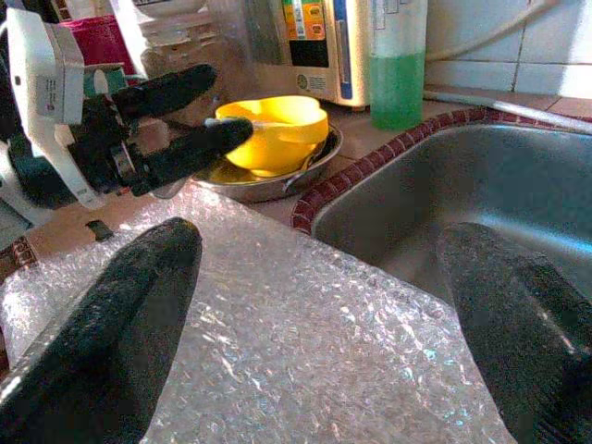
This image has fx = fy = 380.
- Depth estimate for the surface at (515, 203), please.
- 45.2 cm
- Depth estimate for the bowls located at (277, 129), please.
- 31.7 cm
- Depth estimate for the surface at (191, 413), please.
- 16.0 cm
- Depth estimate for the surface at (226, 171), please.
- 36.4 cm
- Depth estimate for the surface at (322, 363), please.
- 16.7 cm
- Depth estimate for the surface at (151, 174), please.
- 22.9 cm
